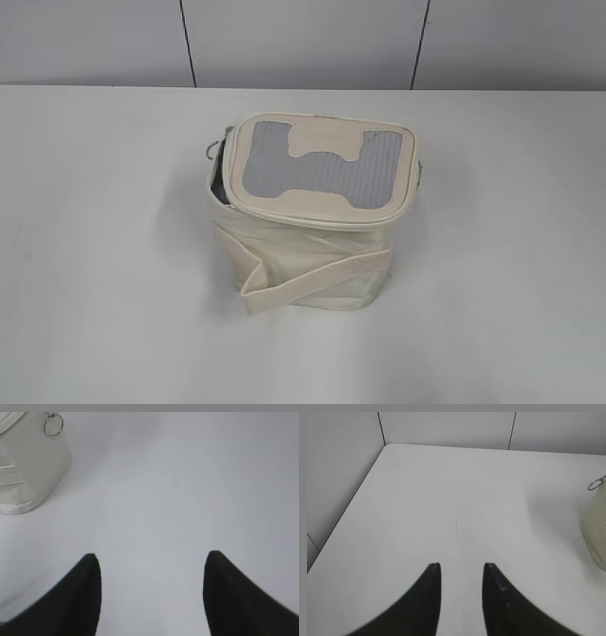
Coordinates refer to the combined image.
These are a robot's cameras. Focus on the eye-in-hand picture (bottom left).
Say whether the arm needs to shift left or right to align with the bag near x=12, y=474. left
What forward advance puts the fingertips level with the bag near x=12, y=474, in centimeters? approx. 24.3 cm
